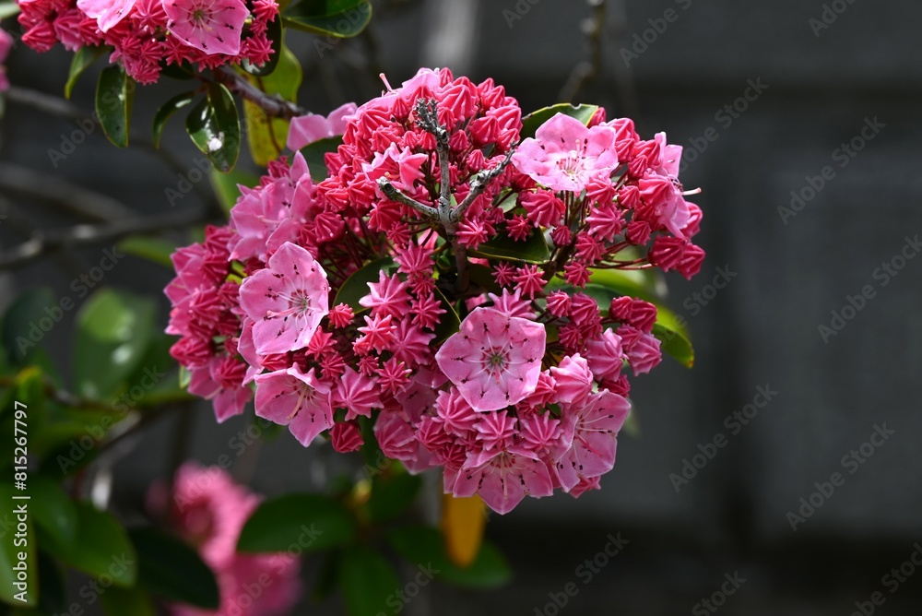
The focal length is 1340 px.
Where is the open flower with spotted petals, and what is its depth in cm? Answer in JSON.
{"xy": [286, 300], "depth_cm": 24.2}
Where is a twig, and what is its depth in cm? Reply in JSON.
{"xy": [258, 95], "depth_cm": 26.8}
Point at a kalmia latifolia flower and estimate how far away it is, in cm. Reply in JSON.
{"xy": [443, 286], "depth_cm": 25.2}
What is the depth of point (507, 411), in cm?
23.4
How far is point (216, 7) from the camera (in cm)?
24.7
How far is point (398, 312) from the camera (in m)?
0.238
